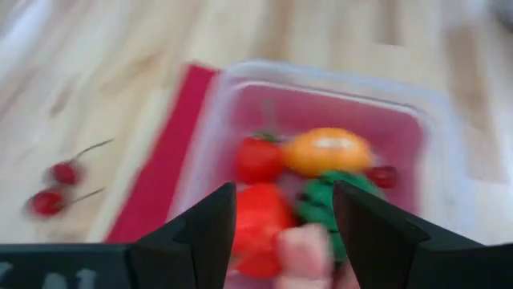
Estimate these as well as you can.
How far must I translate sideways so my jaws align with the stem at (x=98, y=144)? 0.161 m left
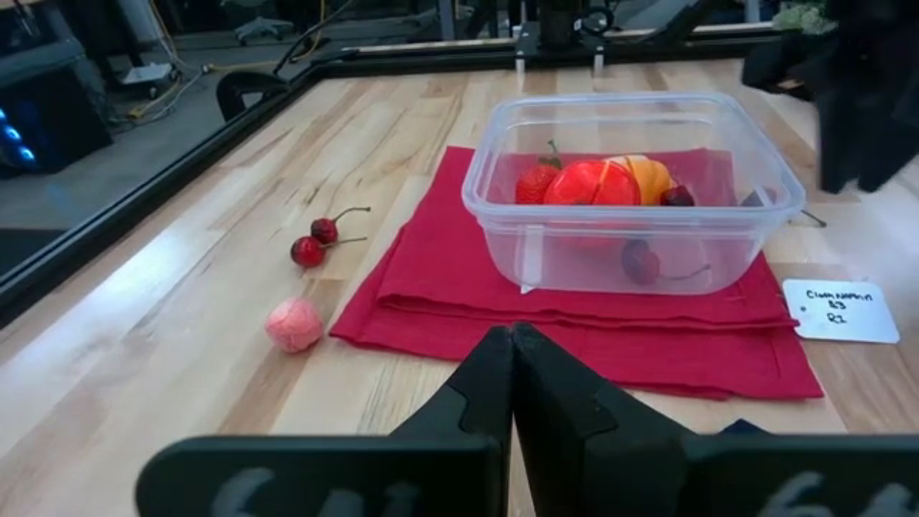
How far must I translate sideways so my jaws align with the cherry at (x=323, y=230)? 0.117 m left
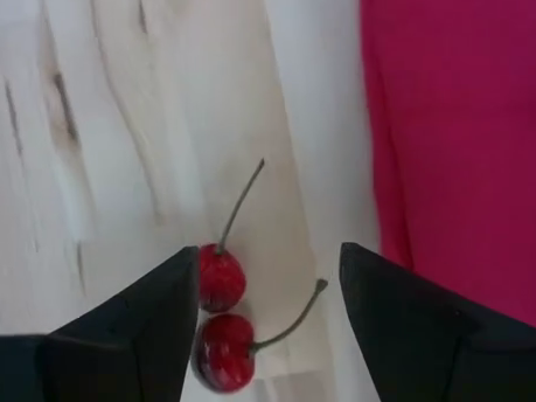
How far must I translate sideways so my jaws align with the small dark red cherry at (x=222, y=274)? 0.013 m left
